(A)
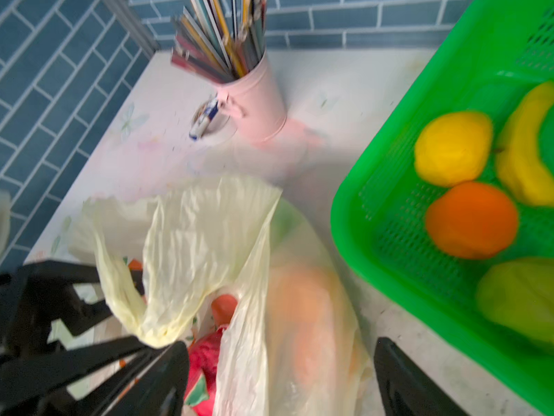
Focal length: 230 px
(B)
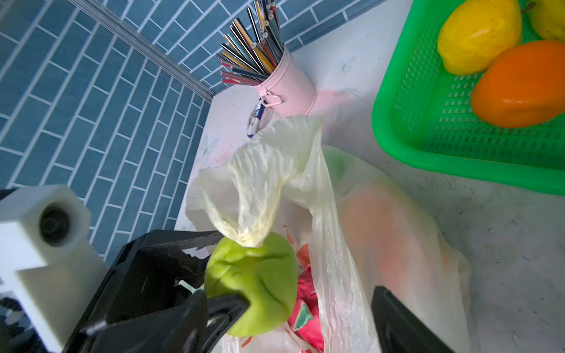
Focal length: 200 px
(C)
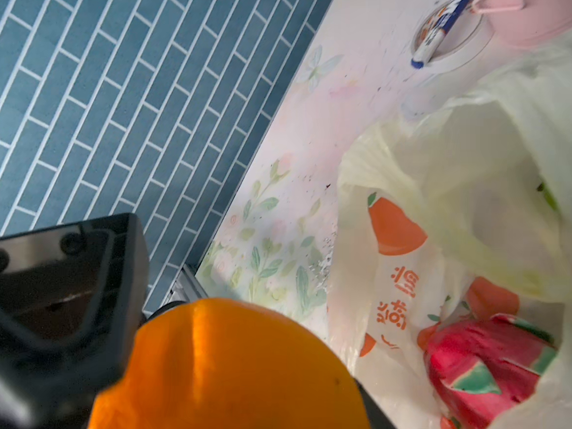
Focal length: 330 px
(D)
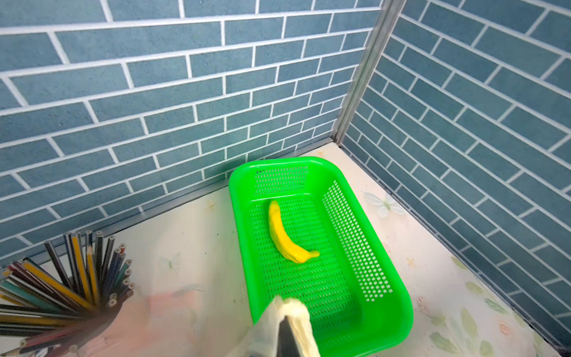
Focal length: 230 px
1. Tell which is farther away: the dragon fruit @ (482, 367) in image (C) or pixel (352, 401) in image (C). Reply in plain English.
It would be the dragon fruit @ (482, 367) in image (C).
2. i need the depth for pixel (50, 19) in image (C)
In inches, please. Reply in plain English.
Around 19.6 inches.
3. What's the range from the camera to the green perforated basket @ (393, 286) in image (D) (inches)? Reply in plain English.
Around 15.7 inches.
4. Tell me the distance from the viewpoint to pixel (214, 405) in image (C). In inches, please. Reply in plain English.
Roughly 2.4 inches from the viewpoint.
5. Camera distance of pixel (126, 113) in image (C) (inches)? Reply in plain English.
Depth: 24.2 inches.
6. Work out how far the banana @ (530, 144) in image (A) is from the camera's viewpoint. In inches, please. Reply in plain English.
I'd estimate 10.0 inches.
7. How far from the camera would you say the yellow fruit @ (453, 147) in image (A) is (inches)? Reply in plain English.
9.5 inches.
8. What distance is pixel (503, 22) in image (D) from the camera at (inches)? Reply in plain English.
Estimated at 17.7 inches.
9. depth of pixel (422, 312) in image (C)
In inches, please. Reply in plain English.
It's 13.2 inches away.
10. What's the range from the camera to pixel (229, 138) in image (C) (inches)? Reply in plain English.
That's 29.9 inches.
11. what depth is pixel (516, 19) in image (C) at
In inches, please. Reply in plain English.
Pixel (516, 19) in image (C) sits about 14.8 inches away.
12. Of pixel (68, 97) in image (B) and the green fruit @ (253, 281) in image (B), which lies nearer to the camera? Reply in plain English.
The nearer one is the green fruit @ (253, 281) in image (B).
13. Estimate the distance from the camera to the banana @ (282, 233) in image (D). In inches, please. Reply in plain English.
18.8 inches or so.
